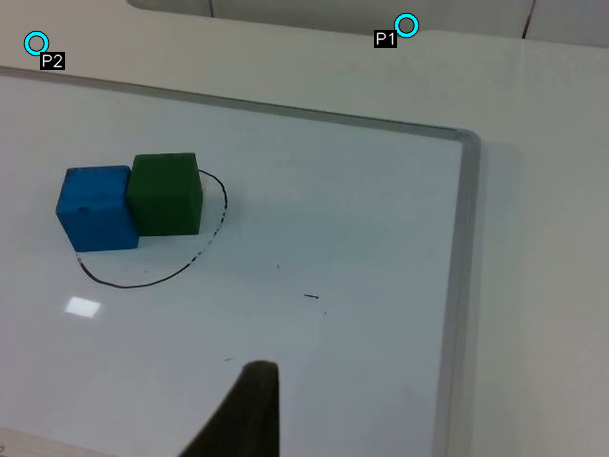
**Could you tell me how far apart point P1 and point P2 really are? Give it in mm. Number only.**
444

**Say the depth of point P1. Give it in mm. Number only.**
722

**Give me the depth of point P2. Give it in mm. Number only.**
687

